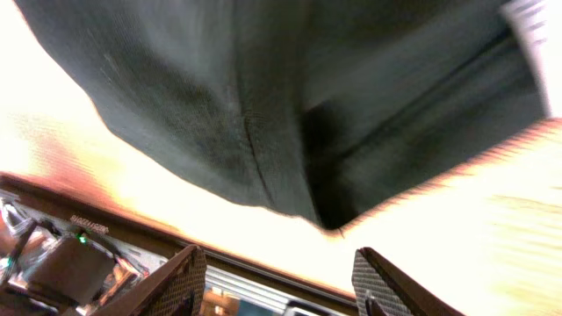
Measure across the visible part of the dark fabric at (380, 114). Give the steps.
Actual span ≈ 25.3 cm
Endpoints: (100, 114), (543, 114)
Apparent span = 543 − 100 = 443 px
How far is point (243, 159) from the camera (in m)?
0.19
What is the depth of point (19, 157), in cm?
30.1
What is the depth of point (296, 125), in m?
0.16
